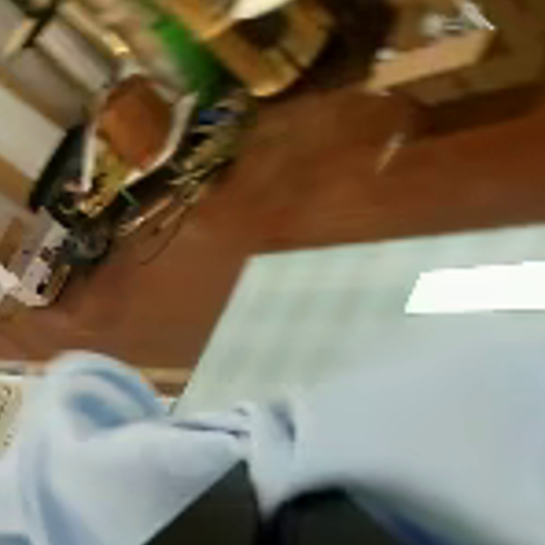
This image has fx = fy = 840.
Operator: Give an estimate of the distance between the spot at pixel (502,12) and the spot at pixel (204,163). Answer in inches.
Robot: That's roughly 52.9 in.
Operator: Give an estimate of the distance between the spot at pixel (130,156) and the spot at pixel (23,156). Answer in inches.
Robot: That's roughly 35.0 in.
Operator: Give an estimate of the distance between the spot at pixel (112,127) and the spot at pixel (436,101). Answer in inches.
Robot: That's roughly 53.5 in.
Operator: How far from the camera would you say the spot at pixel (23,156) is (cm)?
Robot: Around 384.3 cm.
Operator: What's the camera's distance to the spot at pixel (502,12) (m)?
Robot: Estimated at 2.007 m.
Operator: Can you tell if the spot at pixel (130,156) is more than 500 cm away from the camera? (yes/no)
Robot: No
